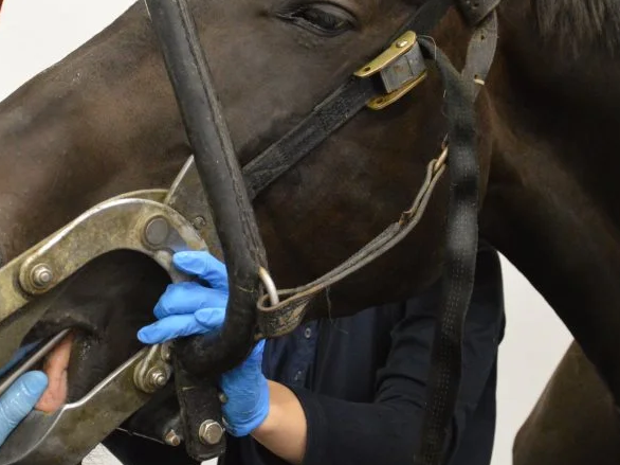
Edge to edge, the blue nitrile glove seen at <208, 318> spans 0.10 m.
The real-world width of the metal buckle on halter seen at <395, 70> is close to 0.04 m.
The overall length of the metal buckle on halter seen at <395, 70> works out to 0.08 m.
